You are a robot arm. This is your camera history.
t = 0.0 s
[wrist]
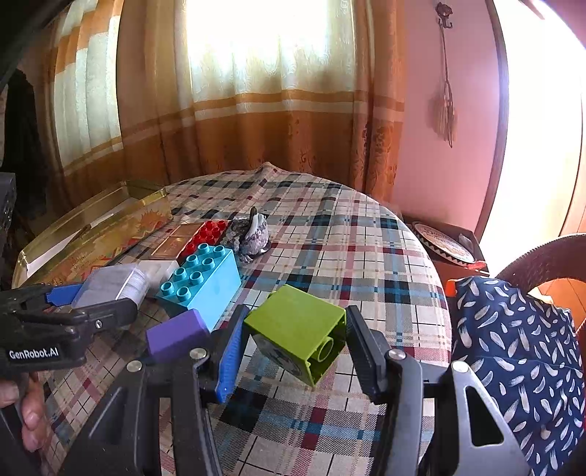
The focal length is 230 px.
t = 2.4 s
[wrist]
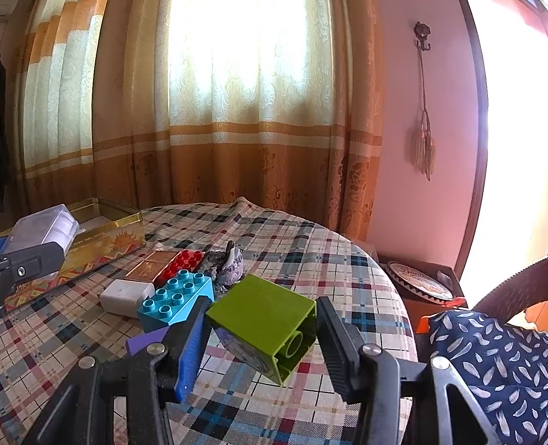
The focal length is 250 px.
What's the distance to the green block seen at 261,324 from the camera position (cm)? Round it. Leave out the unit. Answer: 9
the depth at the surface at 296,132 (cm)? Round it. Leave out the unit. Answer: 70
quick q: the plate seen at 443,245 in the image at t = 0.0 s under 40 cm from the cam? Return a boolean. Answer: False
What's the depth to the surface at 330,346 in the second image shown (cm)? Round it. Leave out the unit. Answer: 8
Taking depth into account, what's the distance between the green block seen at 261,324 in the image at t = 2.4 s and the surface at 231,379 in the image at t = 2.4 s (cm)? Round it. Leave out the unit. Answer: 8
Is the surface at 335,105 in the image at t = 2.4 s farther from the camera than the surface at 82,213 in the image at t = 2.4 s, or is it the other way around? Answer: surface at 335,105 in the image at t = 2.4 s
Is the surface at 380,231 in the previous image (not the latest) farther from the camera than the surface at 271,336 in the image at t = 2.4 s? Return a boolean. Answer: True
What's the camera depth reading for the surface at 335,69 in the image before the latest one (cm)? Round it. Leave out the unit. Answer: 48
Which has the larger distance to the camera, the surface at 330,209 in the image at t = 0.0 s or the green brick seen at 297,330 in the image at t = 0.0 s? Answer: surface at 330,209 in the image at t = 0.0 s
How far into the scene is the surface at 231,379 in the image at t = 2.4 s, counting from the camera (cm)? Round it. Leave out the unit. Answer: 13
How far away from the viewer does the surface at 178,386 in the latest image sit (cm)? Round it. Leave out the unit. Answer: 6
